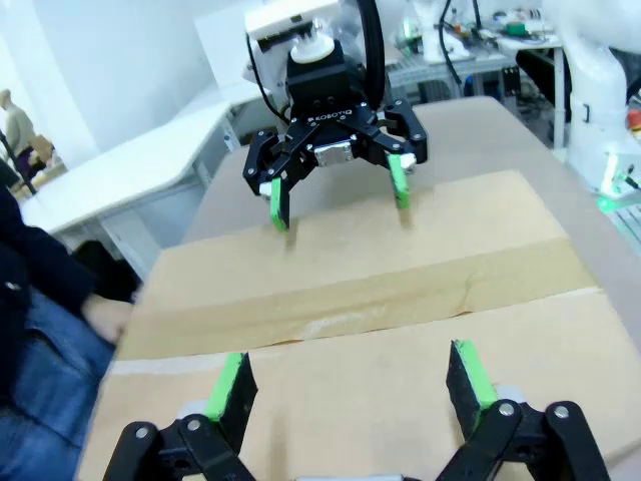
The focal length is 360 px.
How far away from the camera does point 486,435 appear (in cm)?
7.9

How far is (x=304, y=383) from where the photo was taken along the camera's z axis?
19.3 cm

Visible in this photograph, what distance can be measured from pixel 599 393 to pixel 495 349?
0.214 ft

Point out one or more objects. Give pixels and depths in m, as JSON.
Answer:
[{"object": "box", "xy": [401, 272], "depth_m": 0.236}]

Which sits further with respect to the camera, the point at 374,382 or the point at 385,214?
the point at 385,214

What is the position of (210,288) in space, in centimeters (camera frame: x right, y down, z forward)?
(-8.6, 3.3, 27.6)

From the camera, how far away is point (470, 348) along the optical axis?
120 mm

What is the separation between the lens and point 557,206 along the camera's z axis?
0.373 meters

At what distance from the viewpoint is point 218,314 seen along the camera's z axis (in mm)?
252

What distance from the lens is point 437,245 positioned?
24.5 centimetres

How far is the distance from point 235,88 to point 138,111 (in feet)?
1.855

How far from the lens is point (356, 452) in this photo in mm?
157

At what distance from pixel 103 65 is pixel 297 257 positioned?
185.5 cm

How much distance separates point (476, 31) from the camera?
1.593 m

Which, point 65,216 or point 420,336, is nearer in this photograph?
point 420,336

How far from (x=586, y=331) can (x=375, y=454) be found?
0.432 ft

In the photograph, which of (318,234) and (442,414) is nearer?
(442,414)

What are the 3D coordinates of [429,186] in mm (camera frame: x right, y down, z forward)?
(92, -50, 296)
